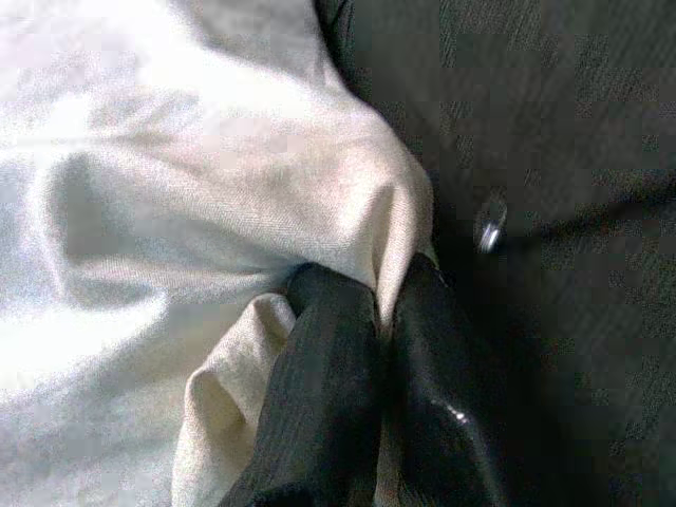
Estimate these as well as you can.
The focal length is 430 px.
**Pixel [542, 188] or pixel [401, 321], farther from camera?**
Pixel [542, 188].

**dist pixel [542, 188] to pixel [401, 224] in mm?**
About 35 mm.

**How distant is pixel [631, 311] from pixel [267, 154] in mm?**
About 80 mm.

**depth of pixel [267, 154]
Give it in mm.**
About 95 mm.

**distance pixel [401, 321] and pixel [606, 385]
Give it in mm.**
About 52 mm.

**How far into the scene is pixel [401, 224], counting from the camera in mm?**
About 81 mm.

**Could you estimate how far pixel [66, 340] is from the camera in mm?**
About 91 mm.

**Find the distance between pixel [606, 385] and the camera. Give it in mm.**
About 89 mm.

